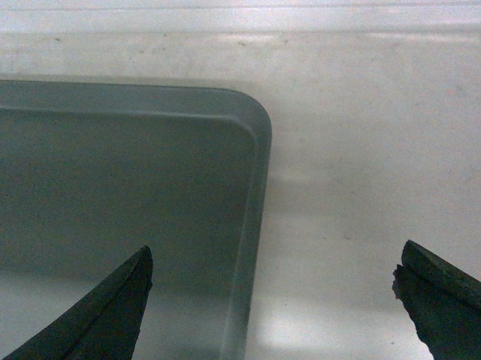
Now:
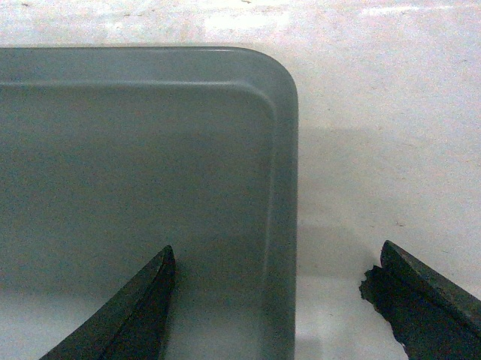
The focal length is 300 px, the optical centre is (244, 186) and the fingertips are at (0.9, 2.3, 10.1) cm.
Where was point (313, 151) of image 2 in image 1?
[285, 175]
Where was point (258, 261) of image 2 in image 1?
[231, 265]
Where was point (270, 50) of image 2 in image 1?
[256, 89]
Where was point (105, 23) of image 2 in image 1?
[123, 58]
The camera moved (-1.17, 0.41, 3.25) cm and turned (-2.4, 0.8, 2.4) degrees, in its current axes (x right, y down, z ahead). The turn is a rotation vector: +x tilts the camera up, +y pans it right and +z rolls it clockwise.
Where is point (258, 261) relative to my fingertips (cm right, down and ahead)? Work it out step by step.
In image 1: (231, 265)
Lens distortion: small
Corrected for the turn = (231, 265) rotated by (2.4, -0.8, -2.4) degrees = (230, 252)
Disparity in x = 230 - 258 = -28 px
Pixels from centre = 230 - 244 = -14 px
Depth = (focal length * move right - pixels from centre * move ahead) / disparity = (300 * (-1.17) - (-14) * 3.25) / (-28) = (-351 - (-45.5)) / (-28) = -305.5 / (-28) = 10.9 cm
Right of the camera = (x - centre x) * depth / focal length = (258 - 244) * 10.9 / 300 = 0.5 cm
Down from the camera = (y - centre y) * depth / focal length = (261 - 186) * 10.9 / 300 = 2.7 cm
From the fingertips = (right, down, depth) - fingertips = (0.5, 2.7, 10.9) - (0.9, 2.3, 10.1) = (-0.4, 0.4, 0.8) cm
Between the fingers? yes
